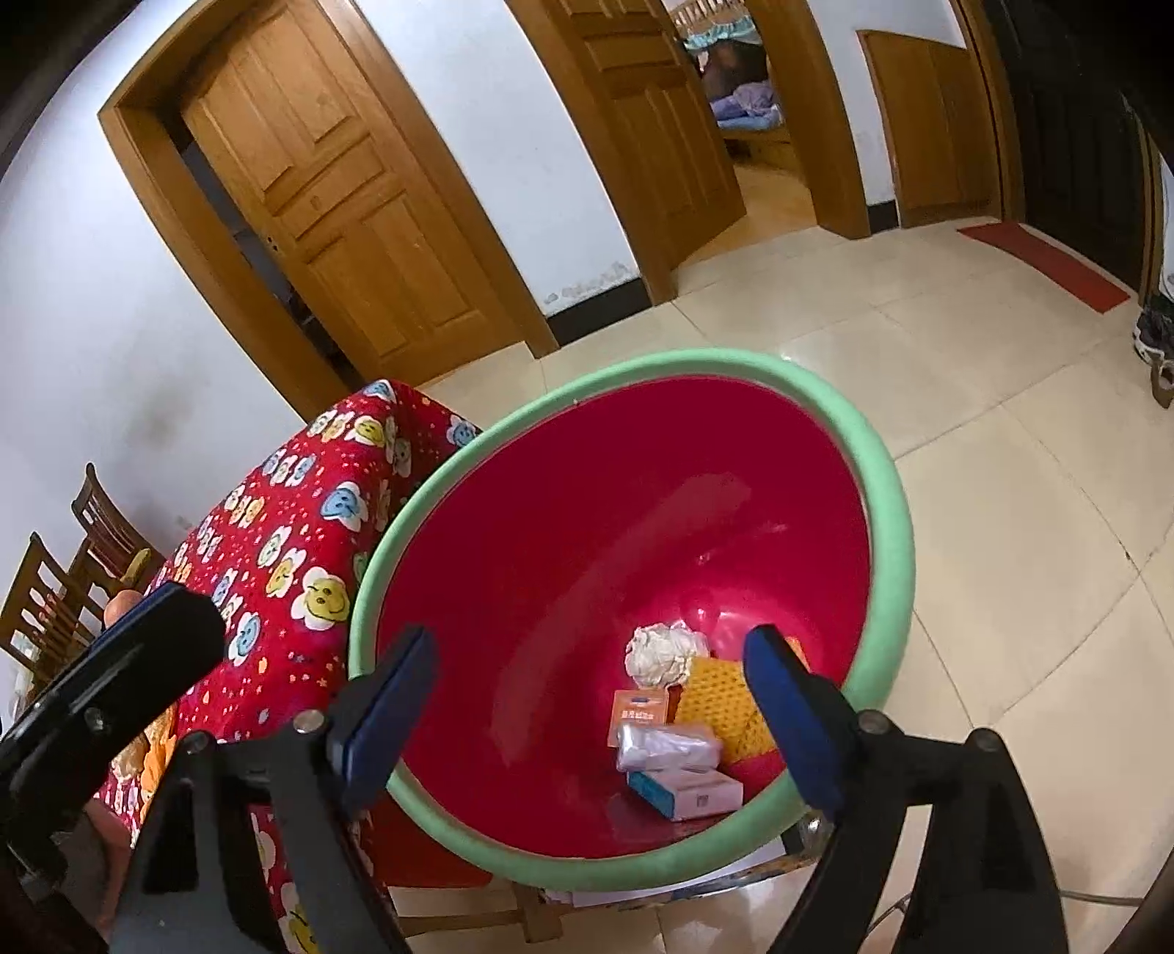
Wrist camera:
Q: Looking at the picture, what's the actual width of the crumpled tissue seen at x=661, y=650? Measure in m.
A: To fit around the crumpled tissue seen at x=661, y=650, the fingers should spread 0.071 meters.
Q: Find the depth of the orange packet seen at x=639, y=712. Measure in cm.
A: The camera is separated from the orange packet seen at x=639, y=712 by 32.4 centimeters.
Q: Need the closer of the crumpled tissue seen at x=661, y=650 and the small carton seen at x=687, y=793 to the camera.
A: Checking the crumpled tissue seen at x=661, y=650 against the small carton seen at x=687, y=793, the one with less depth is the small carton.
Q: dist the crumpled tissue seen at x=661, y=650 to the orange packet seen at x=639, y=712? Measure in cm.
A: The distance from the crumpled tissue seen at x=661, y=650 to the orange packet seen at x=639, y=712 is 5.4 centimeters.
